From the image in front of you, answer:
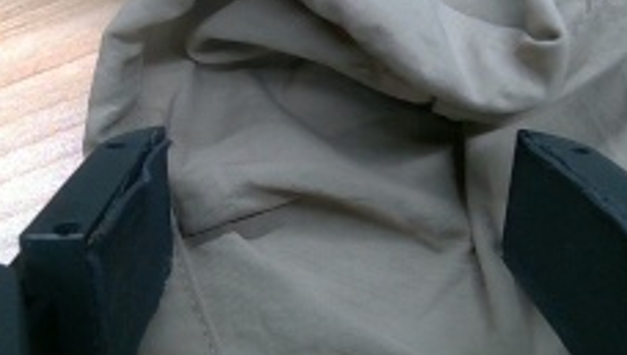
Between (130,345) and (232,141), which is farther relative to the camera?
(232,141)

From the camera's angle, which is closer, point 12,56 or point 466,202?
point 466,202

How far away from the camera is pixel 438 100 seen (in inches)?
3.96

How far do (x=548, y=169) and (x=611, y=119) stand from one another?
3.0 cm

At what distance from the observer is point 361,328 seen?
0.288ft

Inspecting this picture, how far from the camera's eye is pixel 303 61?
11.2cm

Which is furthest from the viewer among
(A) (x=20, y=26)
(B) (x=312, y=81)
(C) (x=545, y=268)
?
(A) (x=20, y=26)

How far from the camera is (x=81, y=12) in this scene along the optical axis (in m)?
0.132

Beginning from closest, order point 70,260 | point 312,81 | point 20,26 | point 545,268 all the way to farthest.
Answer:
point 70,260, point 545,268, point 312,81, point 20,26

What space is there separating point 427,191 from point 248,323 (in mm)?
36

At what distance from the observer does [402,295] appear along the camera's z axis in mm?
93

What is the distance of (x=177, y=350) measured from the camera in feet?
0.285

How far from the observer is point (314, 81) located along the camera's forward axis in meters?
0.109

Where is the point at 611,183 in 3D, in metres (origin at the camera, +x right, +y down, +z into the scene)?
(0.039, 0.001, 0.080)

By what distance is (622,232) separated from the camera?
71 millimetres

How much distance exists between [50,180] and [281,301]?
55 mm

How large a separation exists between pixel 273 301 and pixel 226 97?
1.50 inches

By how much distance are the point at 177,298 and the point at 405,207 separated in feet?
0.125

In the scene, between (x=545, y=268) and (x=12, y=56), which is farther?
(x=12, y=56)

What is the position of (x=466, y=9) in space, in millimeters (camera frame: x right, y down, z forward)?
(27, -30, 105)

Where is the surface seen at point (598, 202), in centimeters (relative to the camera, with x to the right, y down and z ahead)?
(3.5, 0.3, 7.6)

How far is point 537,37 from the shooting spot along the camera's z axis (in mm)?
99

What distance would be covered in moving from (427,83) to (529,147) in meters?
0.018
